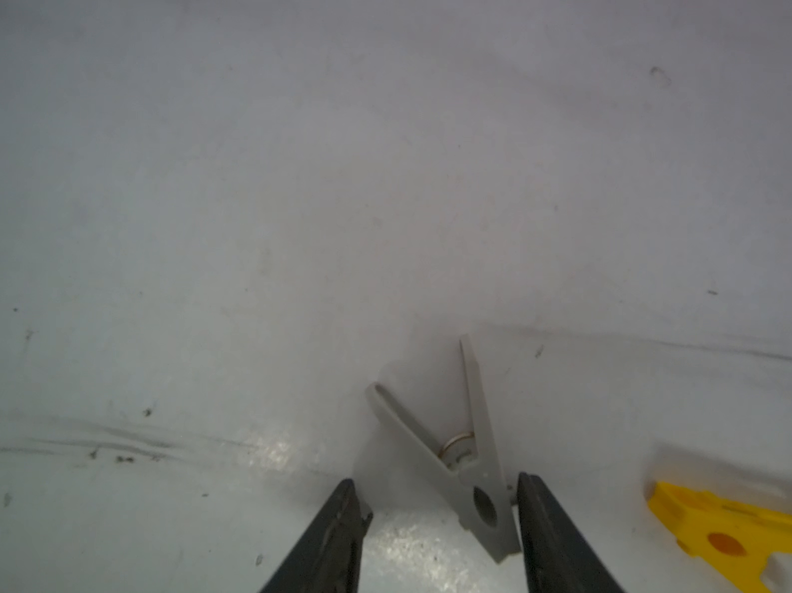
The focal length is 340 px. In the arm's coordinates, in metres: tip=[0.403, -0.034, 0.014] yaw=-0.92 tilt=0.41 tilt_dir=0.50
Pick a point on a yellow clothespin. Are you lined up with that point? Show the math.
Yellow clothespin: pixel (730, 532)
Where the gripper would land: (428, 485)
Offset right in the picture ≈ 0.082 m
Offset up in the picture ≈ -0.010 m
Picture right, in the arm's axes = (cos(yaw), sin(yaw)) = (cos(-0.92), sin(-0.92)) = (0.606, -0.796)
Picture up, in the arm's axes = (-sin(yaw), cos(yaw)) = (0.796, 0.606)
Move = offset right · picture right + offset up · picture up = 0.082 · (0.606, -0.796) + (-0.010) · (0.796, 0.606) = (0.042, -0.071) m
New position = tip + move = (0.403, -0.034) + (0.042, -0.071) = (0.445, -0.105) m
Distance to move = √(0.042² + (-0.071)²) = 0.082 m
Lined up (within 0.02 m)? 0.082 ≥ 0.02, so no
